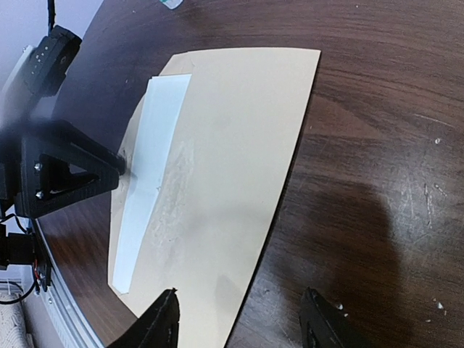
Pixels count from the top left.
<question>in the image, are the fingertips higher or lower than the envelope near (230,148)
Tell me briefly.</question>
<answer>The fingertips are lower in the image.</answer>
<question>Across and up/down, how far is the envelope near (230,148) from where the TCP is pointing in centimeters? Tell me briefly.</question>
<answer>Roughly 0.5 cm to the left and 4.1 cm up.</answer>
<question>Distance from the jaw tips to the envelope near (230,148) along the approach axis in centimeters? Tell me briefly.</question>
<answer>Approximately 7.9 cm.</answer>
